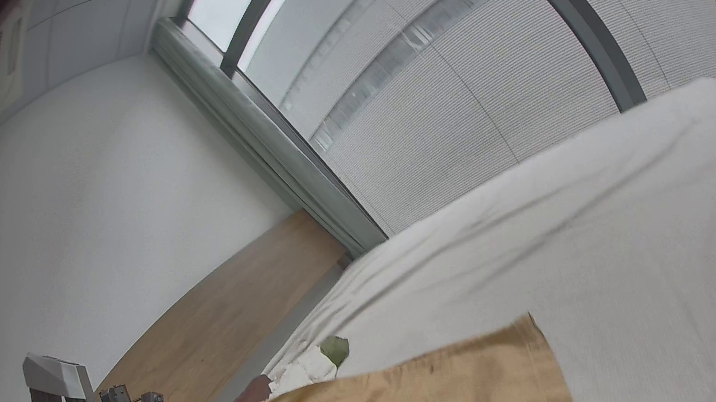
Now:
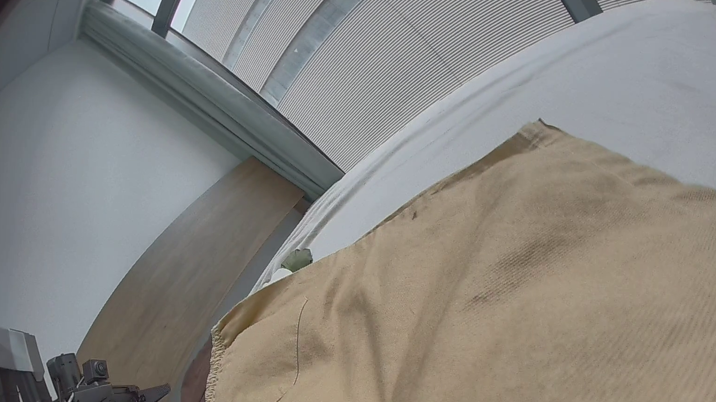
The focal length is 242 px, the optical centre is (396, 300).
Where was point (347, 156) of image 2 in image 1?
[391, 220]
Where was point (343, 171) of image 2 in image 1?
[385, 236]
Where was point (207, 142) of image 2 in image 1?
[262, 188]
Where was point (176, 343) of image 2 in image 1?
[210, 377]
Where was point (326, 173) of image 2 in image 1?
[368, 235]
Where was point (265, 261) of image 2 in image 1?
[303, 312]
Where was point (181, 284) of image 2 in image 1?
[223, 324]
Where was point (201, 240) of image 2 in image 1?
[246, 285]
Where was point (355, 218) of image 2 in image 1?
[390, 330]
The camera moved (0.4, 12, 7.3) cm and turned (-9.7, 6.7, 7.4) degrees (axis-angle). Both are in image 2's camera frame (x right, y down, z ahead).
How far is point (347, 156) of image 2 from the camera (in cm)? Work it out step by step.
In image 1: (391, 220)
Lens distortion: too large to triangulate
Estimated depth ≈ 115.3 cm
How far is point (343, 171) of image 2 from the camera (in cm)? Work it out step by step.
In image 1: (385, 236)
Lens distortion: too large to triangulate
Estimated depth ≈ 121.7 cm
